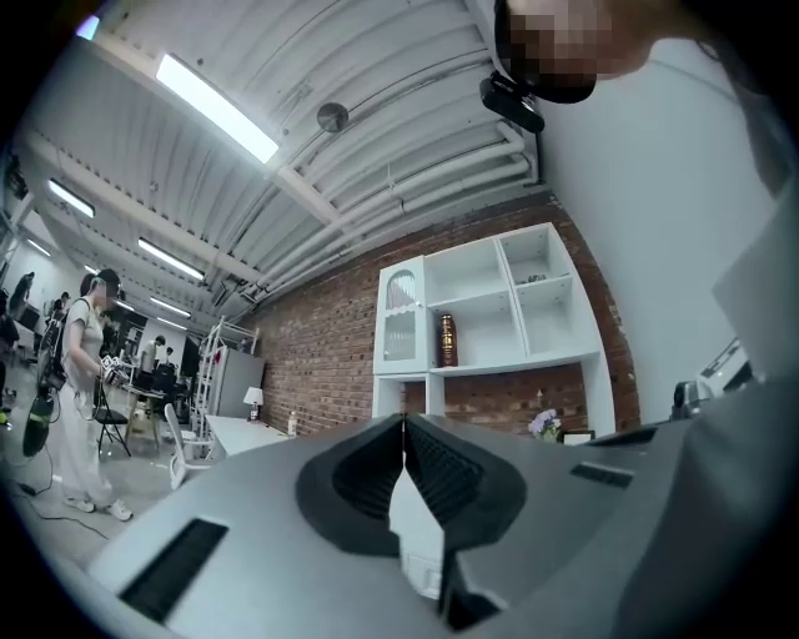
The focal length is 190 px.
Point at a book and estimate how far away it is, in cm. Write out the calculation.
Pixel: (446, 340)
Opposite edges: (448, 313), (448, 366)
Size in the image = 366 - 313 = 53 px
Actual size ≈ 25.8 cm
Depth = focal length · actual size / size in the image = 190 · 25.8 / 53 = 92.5 cm
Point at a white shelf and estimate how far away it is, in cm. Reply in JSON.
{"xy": [493, 366], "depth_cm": 68.1}
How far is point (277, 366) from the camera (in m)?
2.035
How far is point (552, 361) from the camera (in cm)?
62.4
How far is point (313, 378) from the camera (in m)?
1.619
